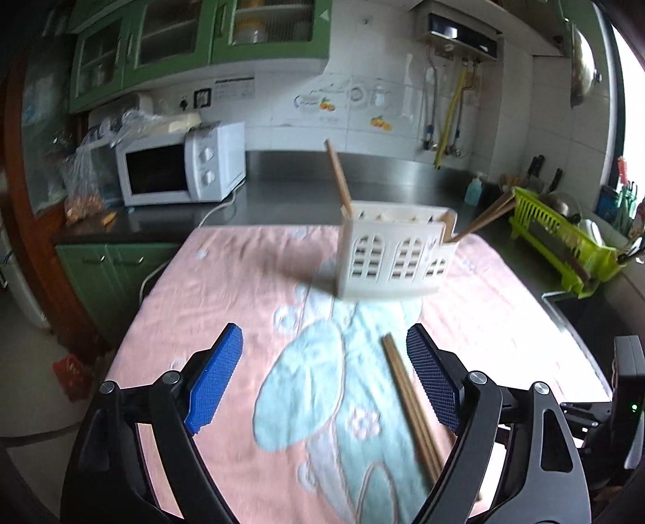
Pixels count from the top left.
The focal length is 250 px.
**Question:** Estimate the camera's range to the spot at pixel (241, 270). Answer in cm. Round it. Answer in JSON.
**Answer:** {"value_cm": 44}

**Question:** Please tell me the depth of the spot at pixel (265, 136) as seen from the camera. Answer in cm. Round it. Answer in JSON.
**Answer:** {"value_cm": 96}

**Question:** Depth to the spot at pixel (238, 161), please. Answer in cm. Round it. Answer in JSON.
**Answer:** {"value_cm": 86}

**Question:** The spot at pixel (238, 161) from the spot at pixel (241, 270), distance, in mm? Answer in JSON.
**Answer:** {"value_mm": 598}

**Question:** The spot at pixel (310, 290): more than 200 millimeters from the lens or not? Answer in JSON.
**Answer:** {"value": true}

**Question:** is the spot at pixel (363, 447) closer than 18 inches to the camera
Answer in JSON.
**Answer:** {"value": true}

